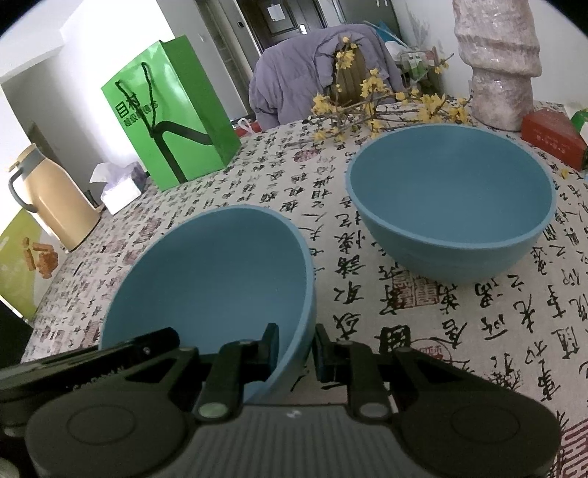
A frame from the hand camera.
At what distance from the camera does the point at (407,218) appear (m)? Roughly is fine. Around 0.22 meters.
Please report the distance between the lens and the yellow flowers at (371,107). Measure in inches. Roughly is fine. Around 14 inches.
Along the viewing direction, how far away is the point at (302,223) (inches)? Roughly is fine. Around 11 inches.
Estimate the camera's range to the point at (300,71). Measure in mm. Around 871 millimeters.
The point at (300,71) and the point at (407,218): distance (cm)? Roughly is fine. Around 97 centimeters.
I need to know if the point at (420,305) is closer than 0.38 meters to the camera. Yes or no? Yes.
